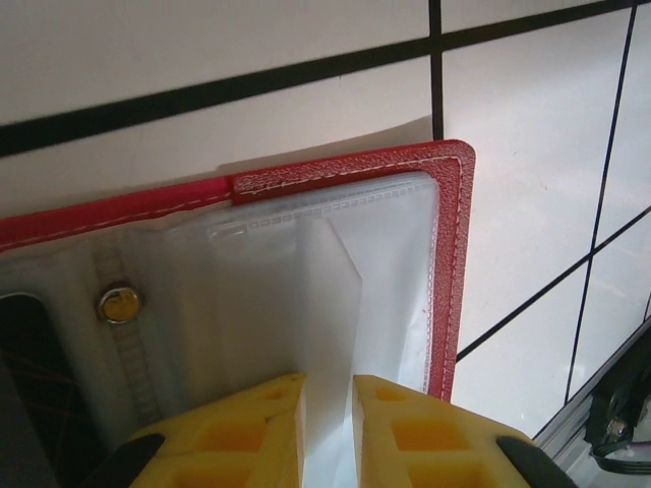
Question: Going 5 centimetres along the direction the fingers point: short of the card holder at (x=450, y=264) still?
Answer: No.

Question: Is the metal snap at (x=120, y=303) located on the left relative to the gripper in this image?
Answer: Yes.

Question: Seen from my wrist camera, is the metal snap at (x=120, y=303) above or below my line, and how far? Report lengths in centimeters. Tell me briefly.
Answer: A correction of 3.6 centimetres up.

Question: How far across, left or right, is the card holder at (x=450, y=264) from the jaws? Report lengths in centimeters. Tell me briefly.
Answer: Maybe 3.3 centimetres right.

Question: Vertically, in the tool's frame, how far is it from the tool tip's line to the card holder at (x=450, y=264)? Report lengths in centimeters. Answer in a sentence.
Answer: That's 1.8 centimetres up, gripper frame.

